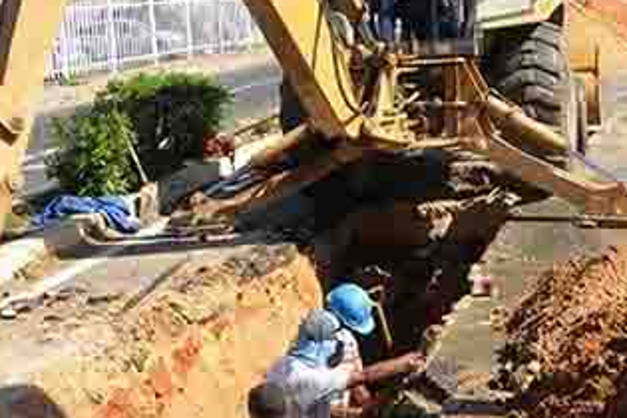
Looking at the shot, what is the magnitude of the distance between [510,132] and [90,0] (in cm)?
2487

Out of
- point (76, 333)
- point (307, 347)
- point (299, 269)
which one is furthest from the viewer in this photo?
point (299, 269)

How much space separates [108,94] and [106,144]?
126 centimetres

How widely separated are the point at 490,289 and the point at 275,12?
2.14m

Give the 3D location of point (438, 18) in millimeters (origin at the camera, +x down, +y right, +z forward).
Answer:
(-1366, 898, 9900)

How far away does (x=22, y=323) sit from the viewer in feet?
27.3

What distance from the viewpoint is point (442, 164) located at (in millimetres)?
10984

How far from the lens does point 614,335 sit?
6.50m

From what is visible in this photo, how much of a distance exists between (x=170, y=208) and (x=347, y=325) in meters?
5.77

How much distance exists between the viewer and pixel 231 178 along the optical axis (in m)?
10.6

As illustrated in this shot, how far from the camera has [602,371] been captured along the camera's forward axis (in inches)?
238

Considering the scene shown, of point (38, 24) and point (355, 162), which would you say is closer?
point (38, 24)

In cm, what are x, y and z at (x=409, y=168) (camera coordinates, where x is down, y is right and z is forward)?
(-33, 77, 1112)

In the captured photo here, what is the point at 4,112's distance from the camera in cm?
662

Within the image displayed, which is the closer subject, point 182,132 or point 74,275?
point 74,275

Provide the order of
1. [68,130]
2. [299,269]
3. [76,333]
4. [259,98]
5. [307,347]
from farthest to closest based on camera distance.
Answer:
1. [259,98]
2. [68,130]
3. [299,269]
4. [76,333]
5. [307,347]

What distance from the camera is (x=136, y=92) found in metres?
13.9

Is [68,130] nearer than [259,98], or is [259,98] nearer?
[68,130]

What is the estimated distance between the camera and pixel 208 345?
27.1 ft

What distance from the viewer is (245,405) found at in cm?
848

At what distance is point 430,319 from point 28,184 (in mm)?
6933

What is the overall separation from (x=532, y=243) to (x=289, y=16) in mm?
2479

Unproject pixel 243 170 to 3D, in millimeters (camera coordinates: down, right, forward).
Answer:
(-286, -505, 10295)
